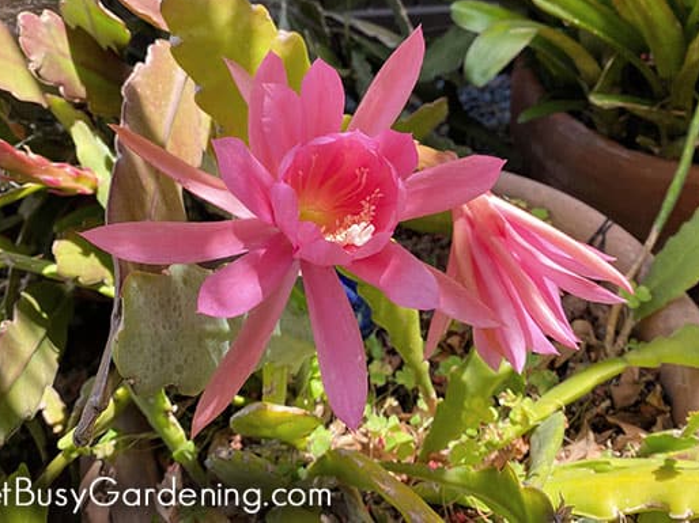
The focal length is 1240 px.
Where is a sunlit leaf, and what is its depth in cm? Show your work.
Position in the image: (161, 127)
Endpoints: (120, 281), (166, 42)
Apparent span = √((166 - 120)² + (281 - 42)²) = 243 px
Physical span ≈ 10.8 cm
Distance from the camera = focal length · physical span / apparent span = 1240 · 10.8 / 243 = 55.1 cm
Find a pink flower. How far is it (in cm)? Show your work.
Position in the image: (309, 222)
Endpoints: (195, 429), (423, 46)
Apparent span = √((423 - 195)² + (429 - 46)²) = 446 px
Physical span ≈ 16.9 cm
Distance from the camera = focal length · physical span / apparent span = 1240 · 16.9 / 446 = 47.0 cm
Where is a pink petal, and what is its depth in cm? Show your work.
Position in the image: (180, 239)
Endpoints: (82, 235), (274, 234)
Apparent span = √((274 - 82)² + (235 - 234)²) = 192 px
Physical span ≈ 7.2 cm
Distance from the camera = focal length · physical span / apparent span = 1240 · 7.2 / 192 = 46.5 cm
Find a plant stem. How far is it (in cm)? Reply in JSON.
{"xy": [664, 209], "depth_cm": 68.7}
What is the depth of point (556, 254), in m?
0.520
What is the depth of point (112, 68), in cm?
62.8
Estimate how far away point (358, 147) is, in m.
0.467
